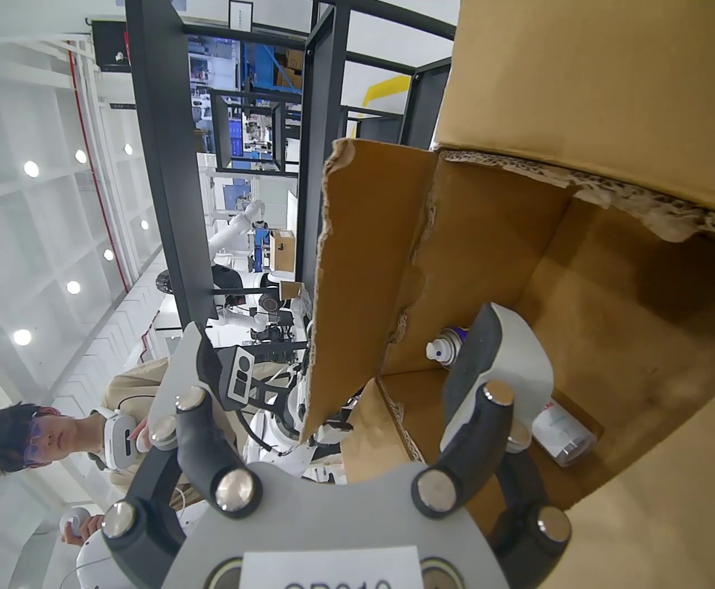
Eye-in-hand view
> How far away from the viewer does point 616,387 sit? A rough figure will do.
21 cm
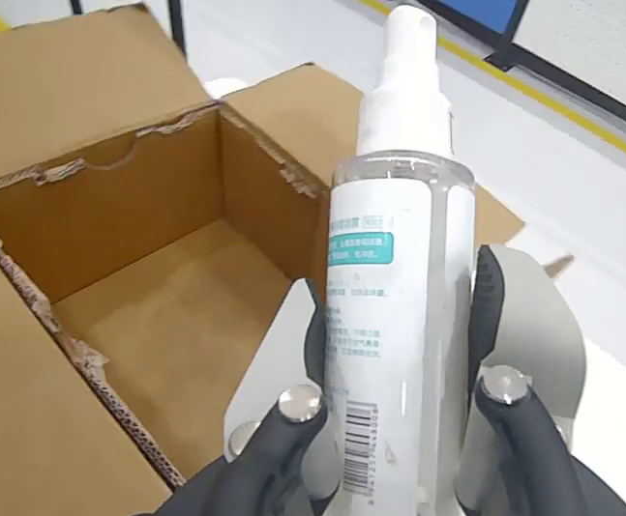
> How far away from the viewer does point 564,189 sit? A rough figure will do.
171 cm
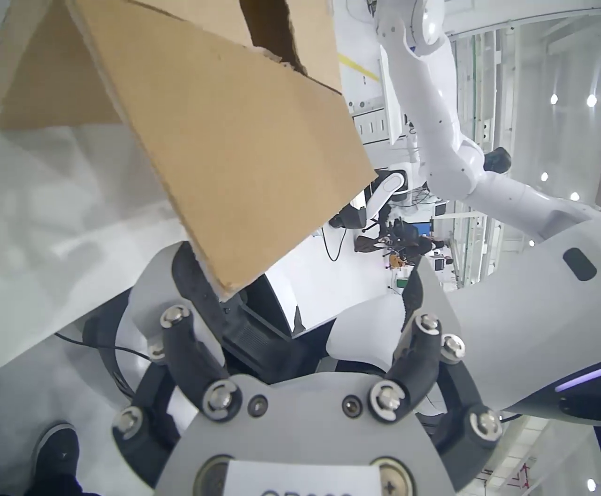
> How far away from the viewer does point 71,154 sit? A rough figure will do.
18 cm
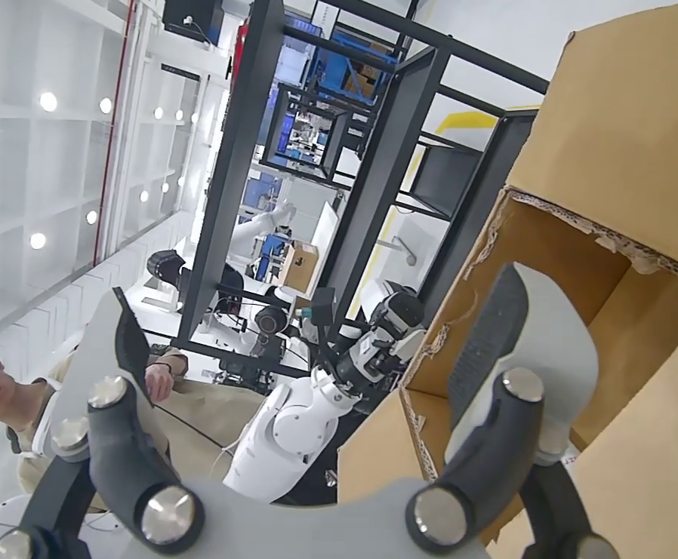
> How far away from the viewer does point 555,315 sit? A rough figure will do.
8 cm
